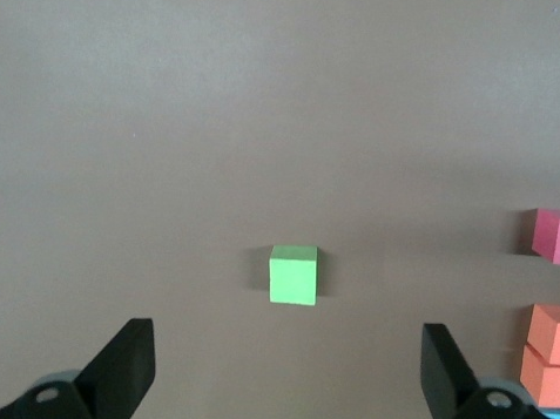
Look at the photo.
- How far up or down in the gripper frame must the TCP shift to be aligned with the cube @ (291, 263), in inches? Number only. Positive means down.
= 3.4
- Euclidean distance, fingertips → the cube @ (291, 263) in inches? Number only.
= 16.5
